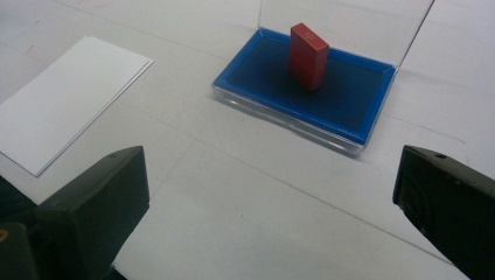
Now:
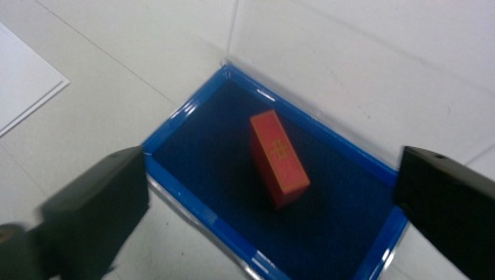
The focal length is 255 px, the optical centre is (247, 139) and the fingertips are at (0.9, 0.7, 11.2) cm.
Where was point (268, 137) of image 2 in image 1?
[302, 32]
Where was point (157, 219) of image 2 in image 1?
[236, 119]
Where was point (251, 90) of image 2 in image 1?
[278, 39]
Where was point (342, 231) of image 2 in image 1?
[353, 95]
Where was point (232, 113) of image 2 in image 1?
[270, 52]
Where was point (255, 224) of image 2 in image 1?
[301, 101]
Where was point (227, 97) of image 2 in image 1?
[264, 45]
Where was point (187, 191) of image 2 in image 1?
[256, 93]
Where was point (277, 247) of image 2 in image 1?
[317, 109]
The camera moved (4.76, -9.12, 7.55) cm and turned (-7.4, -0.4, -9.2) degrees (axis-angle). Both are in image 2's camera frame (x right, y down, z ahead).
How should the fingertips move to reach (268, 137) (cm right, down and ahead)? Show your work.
In image 1: (302, 32)
Lens distortion: small
With the camera's turn undone = (302, 32) rotated by (7.4, 0.4, 9.2) degrees = (328, 2)
Shift in y = 2 - 137 = -135 px
Pixels from centre = 2 - 139 = -137 px
Depth = (focal length * move down - pixels from centre * move ahead) / shift = (255 * (-9.12) - (-137) * 7.55) / (-135) = (-2325.6 - (-1034.35)) / (-135) = -1291.25 / (-135) = 9.6 cm
Right of the camera = (x - centre x) * depth / focal length = (268 - 247) * 9.6 / 255 = 0.8 cm
Down from the camera = (y - centre y) * depth / focal length = (137 - 139) * 9.6 / 255 = -0.1 cm
From the fingertips = (right, down, depth) - fingertips = (0.8, -0.1, 9.6) - (0.9, 0.7, 11.2) = (-0.1, -0.8, -1.6) cm
Between the fingers? maybe
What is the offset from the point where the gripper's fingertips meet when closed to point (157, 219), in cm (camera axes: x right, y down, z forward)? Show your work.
In image 1: (236, 119)
Lens distortion: small
With the camera's turn undone = (236, 119) rotated by (7.4, 0.4, 9.2) degrees = (244, 84)
Shift in y = 84 - 219 = -135 px
Pixels from centre = 84 - 139 = -55 px
Depth = (focal length * move down - pixels from centre * move ahead) / shift = (255 * (-9.12) - (-55) * 7.55) / (-135) = (-2325.6 - (-415.25)) / (-135) = -1910.35 / (-135) = 14.2 cm
Right of the camera = (x - centre x) * depth / focal length = (157 - 247) * 14.2 / 255 = -5.0 cm
Down from the camera = (y - centre y) * depth / focal length = (219 - 139) * 14.2 / 255 = 4.5 cm
From the fingertips = (right, down, depth) - fingertips = (-5.0, 4.5, 14.2) - (0.9, 0.7, 11.2) = (-5.9, 3.8, 3.0) cm
Between the fingers? no
